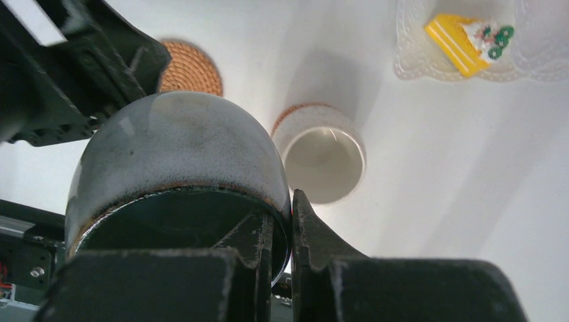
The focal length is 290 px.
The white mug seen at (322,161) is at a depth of 35.7 centimetres.
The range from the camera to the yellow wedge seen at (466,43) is 28.3 centimetres.
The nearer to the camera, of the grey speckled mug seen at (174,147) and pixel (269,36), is the grey speckled mug seen at (174,147).
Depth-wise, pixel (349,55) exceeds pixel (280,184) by 20.7 centimetres.
